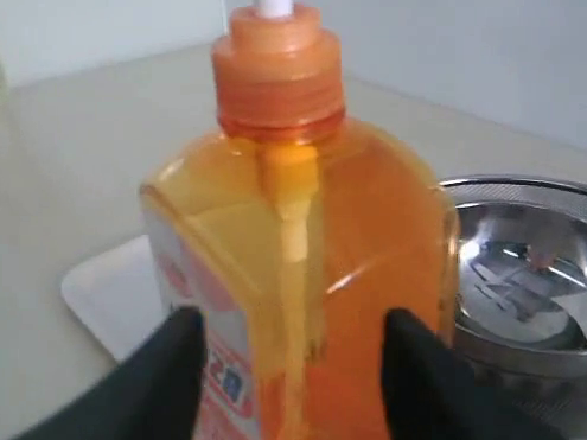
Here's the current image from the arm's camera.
From the lens, the spot at pixel (336, 128) is about 0.162 meters away.
For the spot at pixel (233, 420) versus the spot at pixel (451, 142), the deeper object is the spot at pixel (451, 142).
The spot at pixel (377, 64) appears at a camera distance of 0.783 meters.
